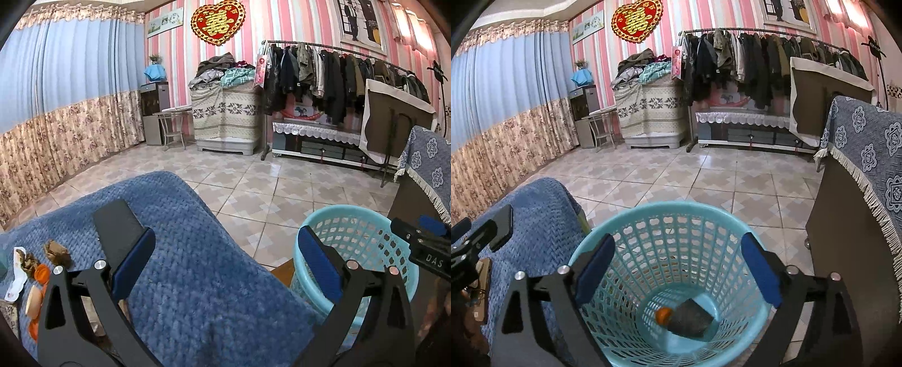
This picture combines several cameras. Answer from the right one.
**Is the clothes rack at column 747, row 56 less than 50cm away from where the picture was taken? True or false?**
false

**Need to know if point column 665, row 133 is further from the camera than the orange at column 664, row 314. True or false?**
true

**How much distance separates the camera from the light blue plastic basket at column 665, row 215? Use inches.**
11.0

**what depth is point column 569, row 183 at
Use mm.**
1529

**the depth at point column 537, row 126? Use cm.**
186.3

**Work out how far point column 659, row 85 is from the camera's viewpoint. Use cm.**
158.6

